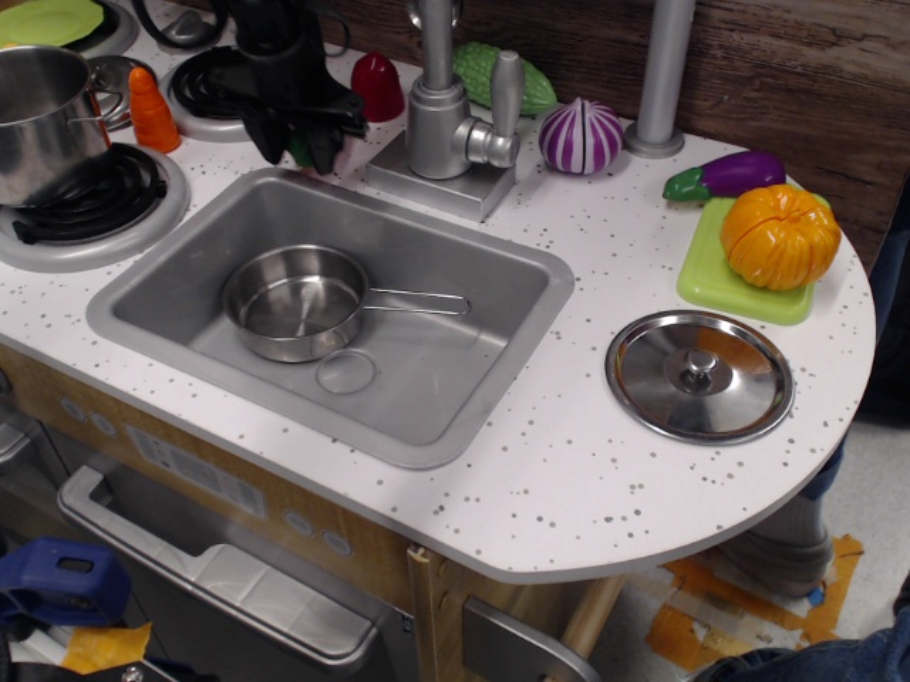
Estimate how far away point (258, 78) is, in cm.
51.0
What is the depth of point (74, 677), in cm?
25.7
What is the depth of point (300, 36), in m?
0.489
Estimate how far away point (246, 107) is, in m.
0.543
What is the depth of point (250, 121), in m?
0.544
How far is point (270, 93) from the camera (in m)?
0.519
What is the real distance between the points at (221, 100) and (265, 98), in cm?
4.4
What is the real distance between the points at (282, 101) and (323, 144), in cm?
3.7
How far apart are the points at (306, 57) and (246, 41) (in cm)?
4.1
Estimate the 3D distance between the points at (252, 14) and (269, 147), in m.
0.117
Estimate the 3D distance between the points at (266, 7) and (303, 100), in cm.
7.2
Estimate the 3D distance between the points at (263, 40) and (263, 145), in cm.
9.4
